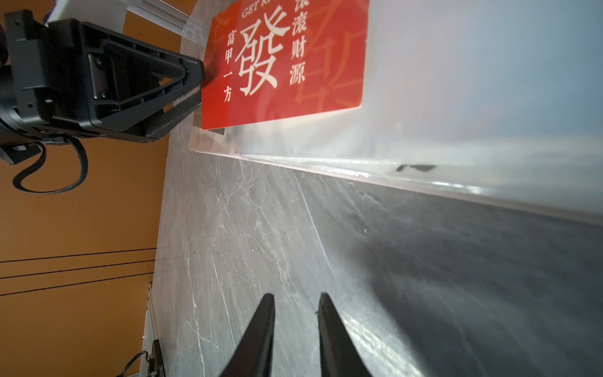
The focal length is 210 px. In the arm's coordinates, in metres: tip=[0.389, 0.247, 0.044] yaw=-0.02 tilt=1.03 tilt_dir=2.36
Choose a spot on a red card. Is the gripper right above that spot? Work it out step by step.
Red card: at (285, 50)
Where the gripper would land: (340, 290)
Error right in the image ≈ -0.012 m
Error up in the image ≈ 0.129 m
Image right, in the arm's axes = (cos(yaw), sin(yaw)) = (cos(-0.02), sin(-0.02)) = (1.000, -0.020)
Image up, in the arm's axes = (-sin(yaw), cos(yaw)) = (0.020, 1.000)
Move = error right · image right + error up · image up = -0.012 · (1.000, -0.020) + 0.129 · (0.020, 1.000) = (-0.009, 0.129) m
New position = tip + move = (0.389, 0.247) + (-0.009, 0.129) = (0.380, 0.376) m
Distance to move = √((-0.009)² + 0.129²) = 0.129 m
Lined up (within 0.02 m)? 0.129 ≥ 0.02, so no
